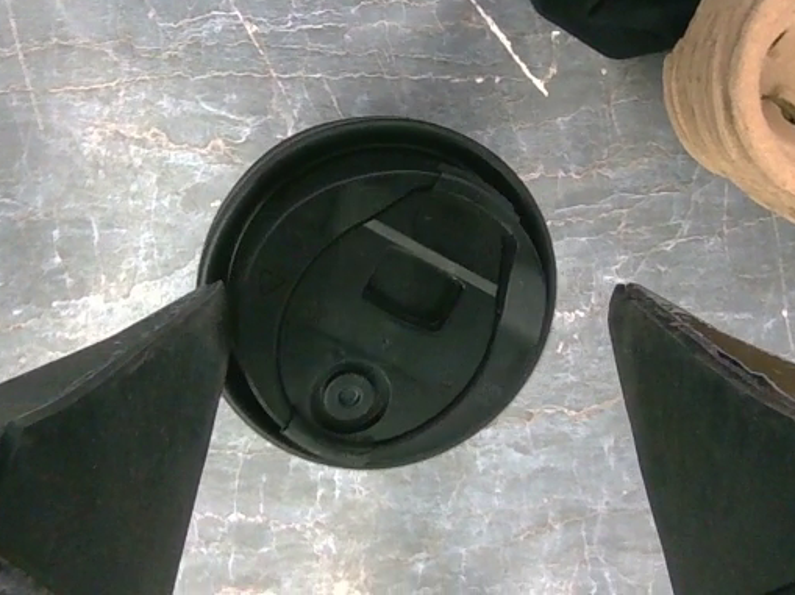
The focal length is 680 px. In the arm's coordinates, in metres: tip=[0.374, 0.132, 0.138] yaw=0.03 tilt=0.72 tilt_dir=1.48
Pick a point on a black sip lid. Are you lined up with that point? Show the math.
Black sip lid: pixel (381, 247)
Going straight down, the gripper lands at: (413, 284)
Offset right in the image ≈ -0.008 m
Offset up in the image ≈ 0.009 m
Image right, in the arm's axes = (cos(yaw), sin(yaw)) = (cos(0.03), sin(0.03)) = (1.000, 0.030)
Image up, in the arm's axes = (-sin(yaw), cos(yaw)) = (-0.030, 1.000)
Move = offset right × image right + offset up × image up = -0.008 × (1.000, 0.030) + 0.009 × (-0.030, 1.000) = (-0.008, 0.009) m
New position = tip + move = (0.374, 0.132) + (-0.008, 0.009) = (0.366, 0.141) m
Length of the move = √((-0.008)² + 0.009²) = 0.012 m
Lined up (within 0.02 m)? 0.012 < 0.02, so yes
